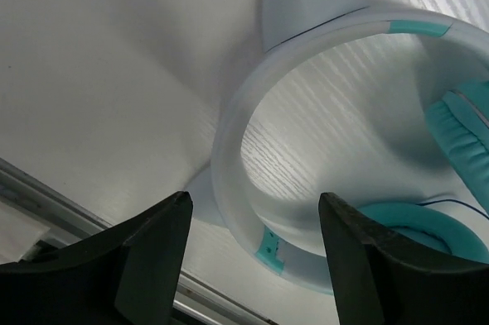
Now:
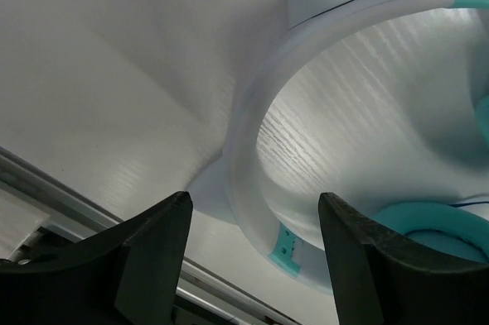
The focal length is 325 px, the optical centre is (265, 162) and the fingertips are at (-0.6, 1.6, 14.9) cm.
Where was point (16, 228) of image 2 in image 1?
[16, 242]
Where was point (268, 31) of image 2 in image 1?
[247, 55]
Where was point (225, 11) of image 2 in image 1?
[210, 40]
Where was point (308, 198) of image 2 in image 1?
[289, 202]
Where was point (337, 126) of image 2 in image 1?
[311, 135]
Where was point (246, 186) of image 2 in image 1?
[233, 189]
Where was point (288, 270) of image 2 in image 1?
[273, 267]
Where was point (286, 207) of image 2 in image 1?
[269, 211]
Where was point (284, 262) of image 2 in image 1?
[269, 260]
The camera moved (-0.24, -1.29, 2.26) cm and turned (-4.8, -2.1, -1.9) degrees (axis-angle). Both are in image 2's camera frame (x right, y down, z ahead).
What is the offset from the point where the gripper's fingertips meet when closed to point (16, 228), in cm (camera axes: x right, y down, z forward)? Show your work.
Same point in image 1: (16, 242)
Lens distortion: small
With the camera's turn undone = (16, 242) rotated by (4.8, 2.1, 1.9) degrees = (36, 204)
Parallax in y = 204 - 228 = -24 px
Pixels from centre = 204 - 162 = 42 px
Depth = (focal length * move down - pixels from centre * move ahead) / parallax = (325 * (-1.29) - 42 * 2.26) / (-24) = (-419.25 - 94.92) / (-24) = -514.17 / (-24) = 21.4 cm
Right of the camera ≈ -16.7 cm
Down from the camera ≈ 4.4 cm
Offset = (right, down, depth) - fingertips = (-16.7, 4.4, 21.4) - (-0.6, 1.6, 14.9) = (-16.1, 2.8, 6.5) cm
Between the fingers? no
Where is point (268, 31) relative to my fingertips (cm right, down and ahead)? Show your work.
Same point in image 1: (247, 55)
Lens distortion: small
With the camera's turn undone = (247, 55) rotated by (4.8, 2.1, 1.9) degrees = (263, 24)
Parallax in y = 24 - 31 = -7 px, too small to triangulate
Depth by eye ≈ 14.2 cm
Right of the camera = (x - centre x) * depth / focal length = (268 - 265) * 14.2 / 325 = 0.1 cm
Down from the camera = (y - centre y) * depth / focal length = (31 - 162) * 14.2 / 325 = -5.7 cm
Offset = (right, down, depth) - fingertips = (0.1, -5.7, 14.2) - (-0.6, 1.6, 14.9) = (0.7, -7.3, -0.7) cm
Between the fingers? no
